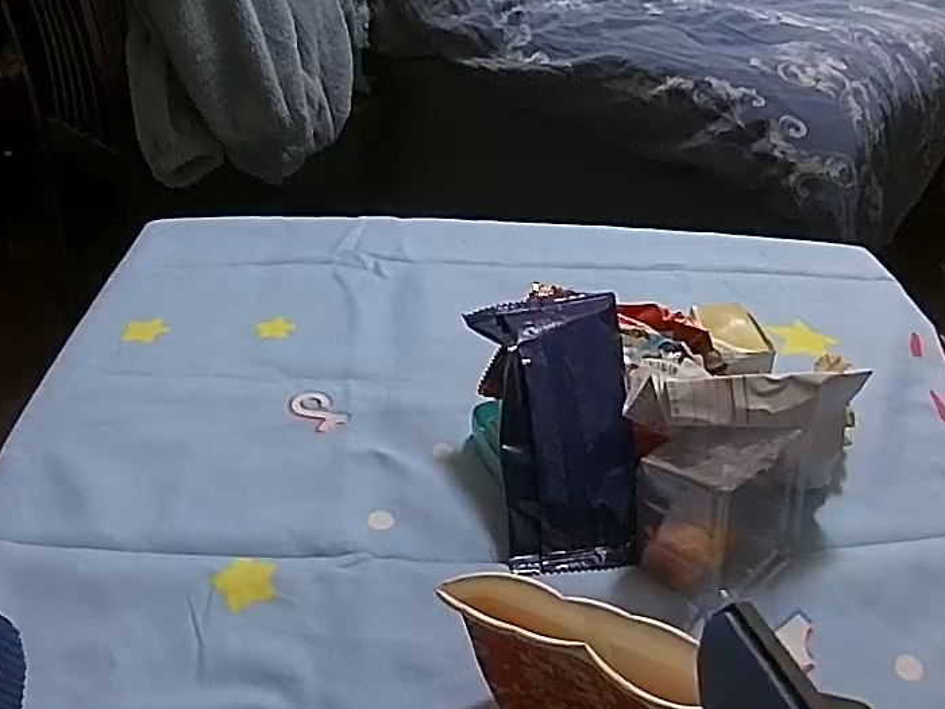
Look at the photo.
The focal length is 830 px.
Q: Is a light blue cloth in the frame?
A: yes
Q: At which pixel can you see a squashed red paper cup, and how far away, in centimeters?
A: (x=577, y=686), 22.6 cm
Q: Point to a bed.
A: (x=639, y=57)
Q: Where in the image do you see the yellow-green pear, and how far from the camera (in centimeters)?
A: There isn't a yellow-green pear in this view.
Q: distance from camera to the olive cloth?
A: I can't find the olive cloth in this picture.
